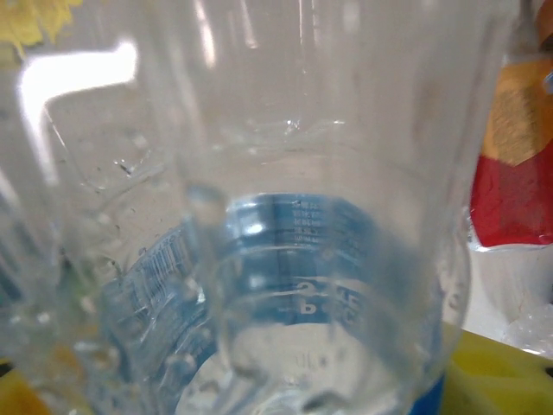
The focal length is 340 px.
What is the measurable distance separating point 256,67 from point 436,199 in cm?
15.9

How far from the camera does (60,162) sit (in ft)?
0.792

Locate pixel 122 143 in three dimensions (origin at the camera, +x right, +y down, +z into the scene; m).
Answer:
(-0.110, -0.046, 0.245)

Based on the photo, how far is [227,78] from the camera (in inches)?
9.95

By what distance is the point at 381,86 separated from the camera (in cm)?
23.4

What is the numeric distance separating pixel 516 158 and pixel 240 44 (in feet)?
0.624

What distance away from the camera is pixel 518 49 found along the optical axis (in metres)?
0.168

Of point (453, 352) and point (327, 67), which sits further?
point (327, 67)

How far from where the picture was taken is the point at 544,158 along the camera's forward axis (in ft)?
0.530

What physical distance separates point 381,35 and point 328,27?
0.118ft

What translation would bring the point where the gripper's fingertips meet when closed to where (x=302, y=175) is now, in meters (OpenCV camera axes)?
(0.020, -0.058, 0.161)

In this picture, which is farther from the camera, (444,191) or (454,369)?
(444,191)

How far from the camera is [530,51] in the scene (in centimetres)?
16.6

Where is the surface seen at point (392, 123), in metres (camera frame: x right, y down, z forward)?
(0.082, -0.059, 0.237)

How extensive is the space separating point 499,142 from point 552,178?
0.100 feet

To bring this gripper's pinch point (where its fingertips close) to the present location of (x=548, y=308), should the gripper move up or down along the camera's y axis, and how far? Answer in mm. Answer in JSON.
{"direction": "down", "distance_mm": 33}

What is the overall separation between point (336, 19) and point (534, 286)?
0.222 m

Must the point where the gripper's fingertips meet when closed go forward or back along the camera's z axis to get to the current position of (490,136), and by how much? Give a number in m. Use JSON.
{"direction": "forward", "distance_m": 0.071}

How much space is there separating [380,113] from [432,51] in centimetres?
4.9

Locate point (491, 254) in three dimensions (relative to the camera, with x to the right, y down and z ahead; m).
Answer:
(0.145, 0.032, 0.226)

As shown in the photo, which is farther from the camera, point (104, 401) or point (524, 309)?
point (524, 309)

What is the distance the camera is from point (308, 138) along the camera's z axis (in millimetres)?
253

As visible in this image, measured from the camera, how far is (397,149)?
238mm

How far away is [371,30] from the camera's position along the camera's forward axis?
227 mm

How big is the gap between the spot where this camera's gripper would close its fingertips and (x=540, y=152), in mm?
155
